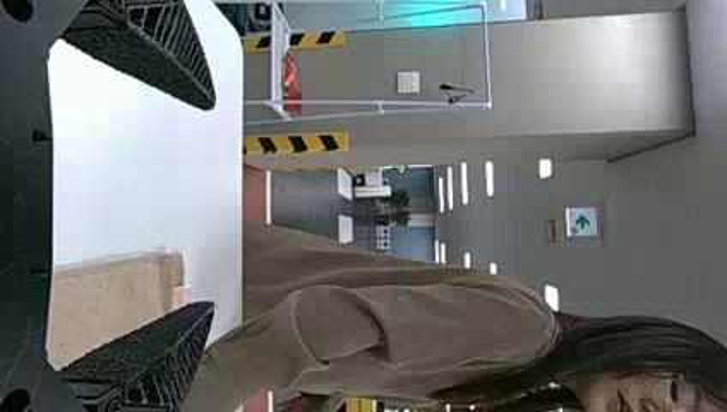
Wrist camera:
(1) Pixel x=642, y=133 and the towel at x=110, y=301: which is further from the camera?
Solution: Of pixel x=642, y=133 and the towel at x=110, y=301, the camera is farther from pixel x=642, y=133.
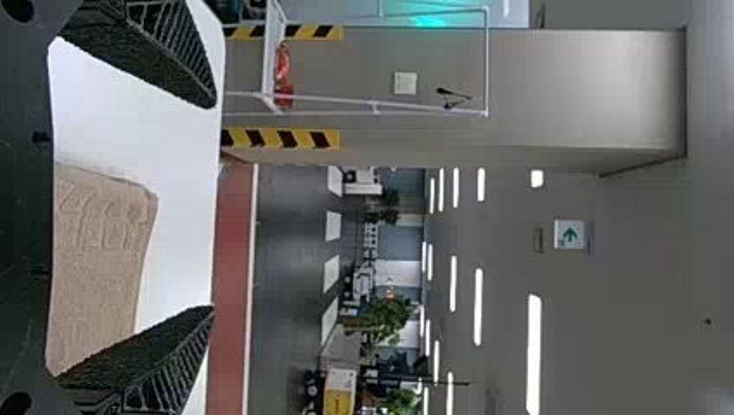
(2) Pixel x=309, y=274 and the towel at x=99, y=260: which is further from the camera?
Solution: Of pixel x=309, y=274 and the towel at x=99, y=260, the camera is farther from pixel x=309, y=274.
